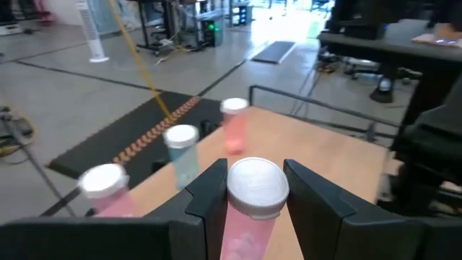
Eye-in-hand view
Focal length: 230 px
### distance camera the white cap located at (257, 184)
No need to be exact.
I'd say 92 millimetres.

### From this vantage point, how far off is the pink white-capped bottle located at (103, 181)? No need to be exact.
Roughly 154 millimetres.

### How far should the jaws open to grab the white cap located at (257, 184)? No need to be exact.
I'd put it at 24 millimetres.

